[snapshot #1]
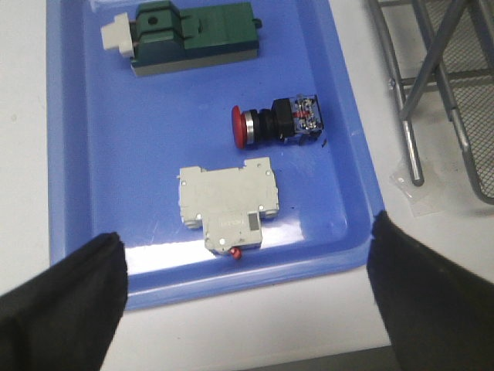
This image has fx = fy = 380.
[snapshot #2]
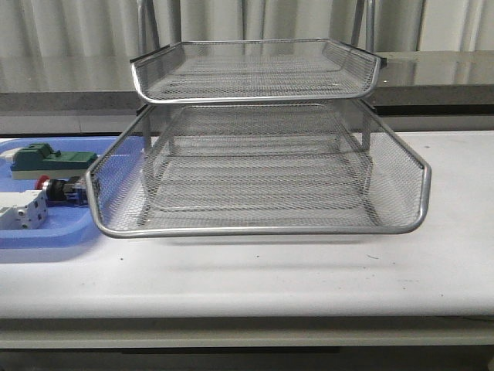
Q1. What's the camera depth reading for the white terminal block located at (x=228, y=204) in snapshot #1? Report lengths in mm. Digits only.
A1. 296

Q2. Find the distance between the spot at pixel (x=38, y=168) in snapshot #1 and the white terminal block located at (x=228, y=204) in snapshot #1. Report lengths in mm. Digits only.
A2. 181

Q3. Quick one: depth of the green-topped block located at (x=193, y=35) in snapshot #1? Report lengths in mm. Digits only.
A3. 343

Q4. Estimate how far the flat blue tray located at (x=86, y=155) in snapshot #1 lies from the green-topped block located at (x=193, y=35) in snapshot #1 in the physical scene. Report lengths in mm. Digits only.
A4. 145

